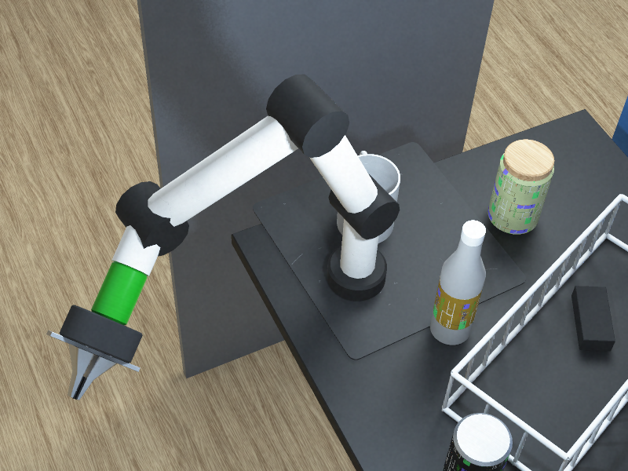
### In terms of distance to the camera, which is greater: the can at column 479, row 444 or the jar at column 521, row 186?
The jar sits farther back.

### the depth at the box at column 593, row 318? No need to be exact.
I'd estimate 1.5 metres.

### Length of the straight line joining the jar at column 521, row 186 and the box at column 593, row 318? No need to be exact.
The distance is about 0.2 metres.

